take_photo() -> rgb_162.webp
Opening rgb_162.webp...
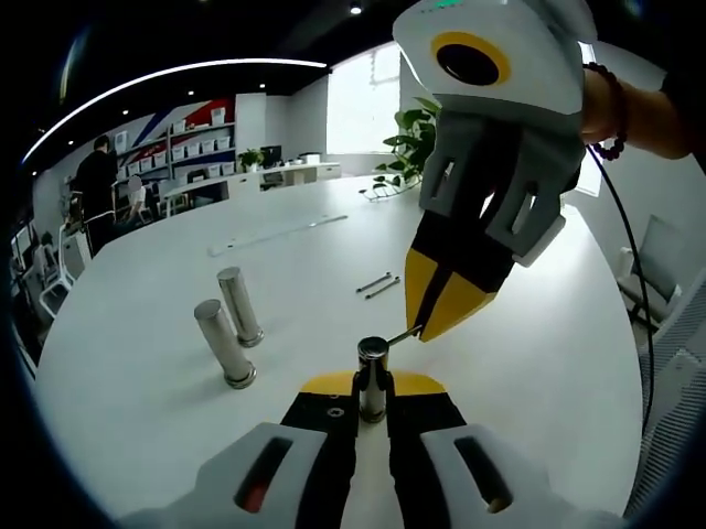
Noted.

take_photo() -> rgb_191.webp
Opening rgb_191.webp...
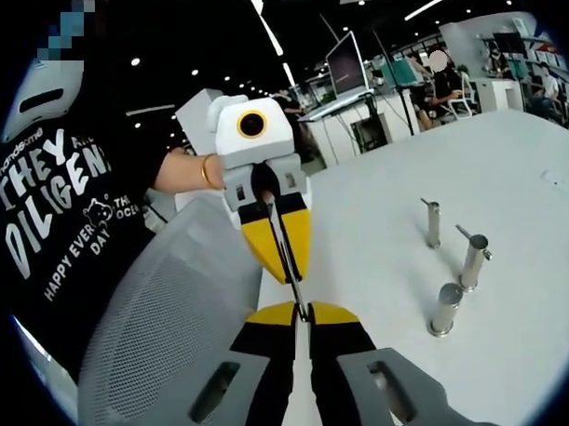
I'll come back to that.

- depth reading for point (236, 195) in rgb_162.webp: 242 cm
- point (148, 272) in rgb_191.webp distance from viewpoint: 21 cm
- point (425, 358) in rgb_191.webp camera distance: 10 cm
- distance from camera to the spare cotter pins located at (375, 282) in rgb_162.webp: 27 cm
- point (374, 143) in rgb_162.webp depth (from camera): 315 cm
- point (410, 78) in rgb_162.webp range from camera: 218 cm
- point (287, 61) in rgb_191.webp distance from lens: 391 cm
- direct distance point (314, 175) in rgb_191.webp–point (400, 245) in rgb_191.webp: 40 cm
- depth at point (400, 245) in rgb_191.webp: 23 cm
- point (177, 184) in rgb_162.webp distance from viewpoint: 340 cm
